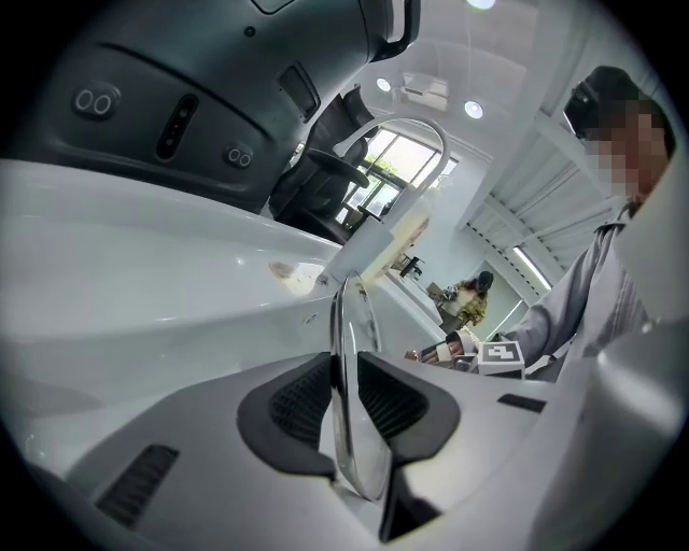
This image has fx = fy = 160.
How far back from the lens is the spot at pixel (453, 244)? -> About 394.0cm.
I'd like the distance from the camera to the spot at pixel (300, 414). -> About 6.3cm.
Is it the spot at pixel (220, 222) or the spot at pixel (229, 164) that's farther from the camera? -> The spot at pixel (229, 164).
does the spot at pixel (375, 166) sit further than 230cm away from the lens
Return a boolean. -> True
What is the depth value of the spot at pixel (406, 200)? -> About 24.8cm.
